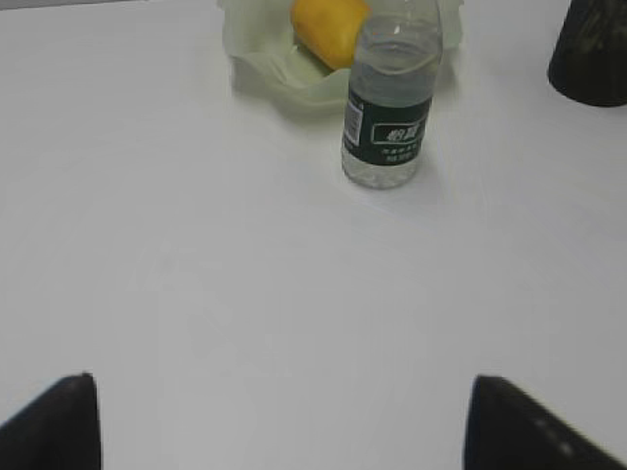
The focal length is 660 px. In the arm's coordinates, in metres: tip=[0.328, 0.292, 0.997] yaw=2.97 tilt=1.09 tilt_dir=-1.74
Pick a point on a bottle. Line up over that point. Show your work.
Bottle: at (397, 47)
Where the gripper would land: below the picture
Error right in the picture ≈ 0.077 m
Error up in the picture ≈ 0.310 m
Picture right, in the arm's axes = (cos(yaw), sin(yaw)) = (cos(2.97), sin(2.97)) = (-0.985, 0.171)
Picture up, in the arm's axes = (-sin(yaw), cos(yaw)) = (-0.171, -0.985)
Move = error right × picture right + error up × picture up = 0.077 × (-0.985, 0.171) + 0.310 × (-0.171, -0.985) = (-0.129, -0.292) m
New position = tip + move = (0.328, 0.292) + (-0.129, -0.292) = (0.199, 0.000) m
Length of the move = √((-0.129)² + (-0.292)²) = 0.319 m
Lined up to begin with (within 0.02 m)? 0.319 ≥ 0.02, so no
